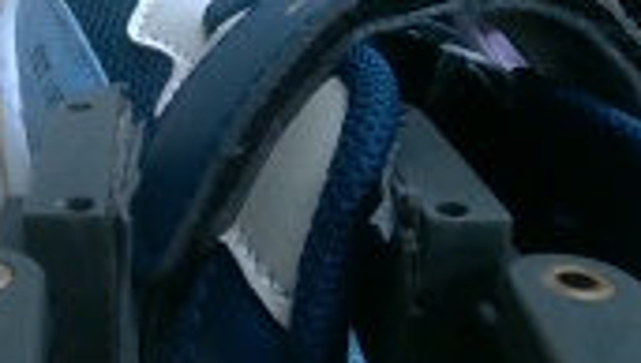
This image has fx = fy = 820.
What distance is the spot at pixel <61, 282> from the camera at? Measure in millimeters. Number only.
77
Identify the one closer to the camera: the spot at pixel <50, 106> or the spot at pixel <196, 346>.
spot at pixel <196, 346>
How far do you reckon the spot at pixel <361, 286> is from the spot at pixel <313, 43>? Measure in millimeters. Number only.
26
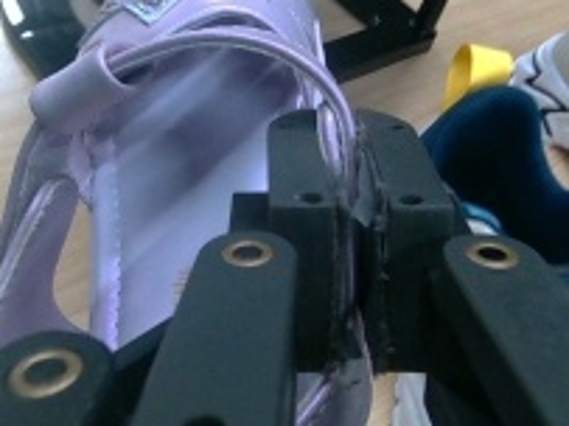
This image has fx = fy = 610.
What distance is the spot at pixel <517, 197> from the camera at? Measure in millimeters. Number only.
266
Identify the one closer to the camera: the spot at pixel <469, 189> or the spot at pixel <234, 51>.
spot at pixel <234, 51>
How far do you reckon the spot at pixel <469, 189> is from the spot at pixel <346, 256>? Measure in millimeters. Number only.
194
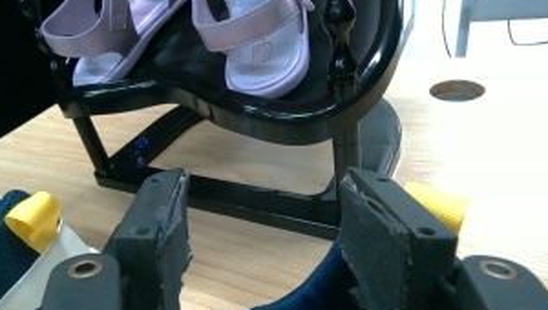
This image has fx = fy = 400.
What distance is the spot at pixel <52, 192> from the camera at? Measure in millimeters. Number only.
385
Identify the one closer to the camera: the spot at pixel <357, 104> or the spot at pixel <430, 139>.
spot at pixel <357, 104>
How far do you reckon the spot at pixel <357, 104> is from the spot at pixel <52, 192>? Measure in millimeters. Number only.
324
